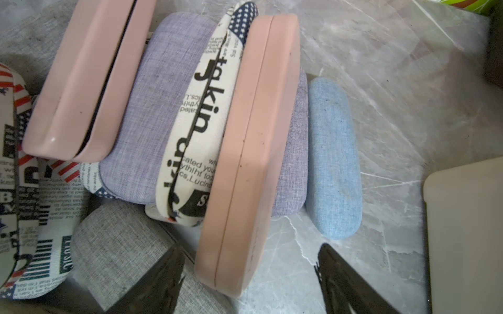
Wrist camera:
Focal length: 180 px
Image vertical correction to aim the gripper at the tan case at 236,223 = up
